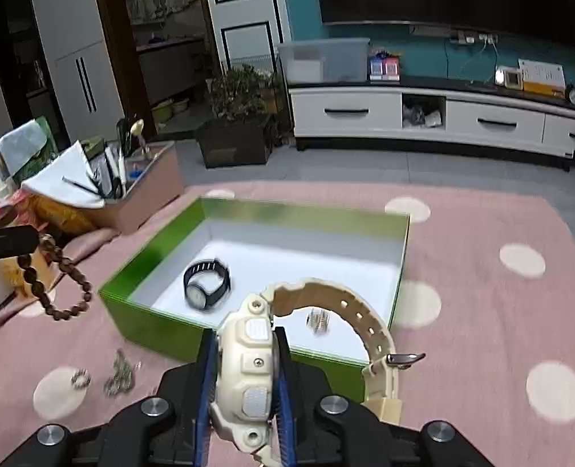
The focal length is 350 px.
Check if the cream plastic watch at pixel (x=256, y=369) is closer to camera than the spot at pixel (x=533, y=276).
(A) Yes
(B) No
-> A
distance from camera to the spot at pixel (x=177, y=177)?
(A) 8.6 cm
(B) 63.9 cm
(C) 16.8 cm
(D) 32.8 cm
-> B
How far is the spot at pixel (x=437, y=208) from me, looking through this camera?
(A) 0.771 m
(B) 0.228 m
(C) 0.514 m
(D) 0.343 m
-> C
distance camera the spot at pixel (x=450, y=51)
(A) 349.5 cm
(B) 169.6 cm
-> B
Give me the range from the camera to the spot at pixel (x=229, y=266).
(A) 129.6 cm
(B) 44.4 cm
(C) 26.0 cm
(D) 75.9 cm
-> B
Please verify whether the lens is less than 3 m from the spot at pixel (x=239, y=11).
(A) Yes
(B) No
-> A
